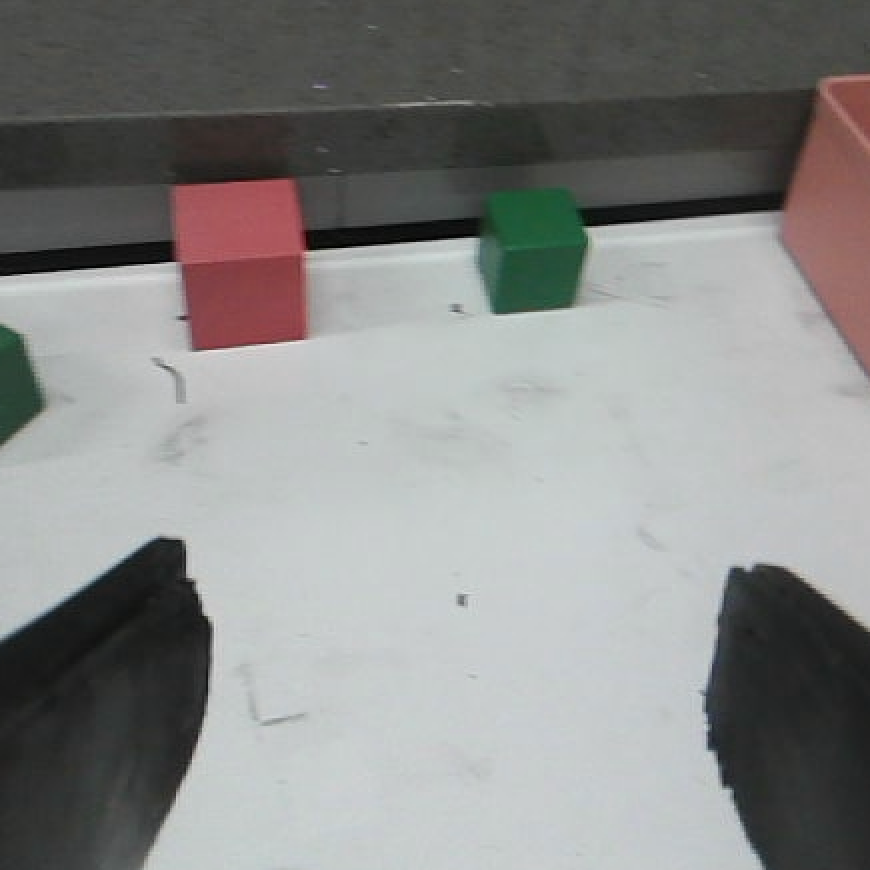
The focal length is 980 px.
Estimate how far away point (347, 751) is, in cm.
37.3
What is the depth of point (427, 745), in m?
0.378
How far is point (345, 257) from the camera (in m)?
0.565
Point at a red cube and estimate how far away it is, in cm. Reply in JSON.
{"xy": [237, 231], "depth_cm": 47.9}
